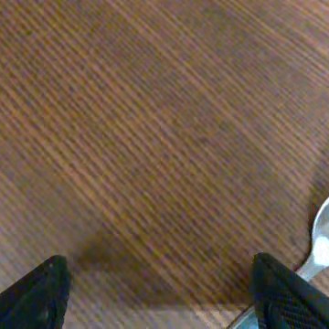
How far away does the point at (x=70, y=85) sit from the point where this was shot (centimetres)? 11.0
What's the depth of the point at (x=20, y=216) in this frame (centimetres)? 10.2
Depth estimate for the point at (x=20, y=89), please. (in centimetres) 11.0
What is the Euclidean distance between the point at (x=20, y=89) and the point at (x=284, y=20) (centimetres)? 10.3
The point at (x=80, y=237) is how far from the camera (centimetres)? 10.1
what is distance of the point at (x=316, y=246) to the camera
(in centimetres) 9.9
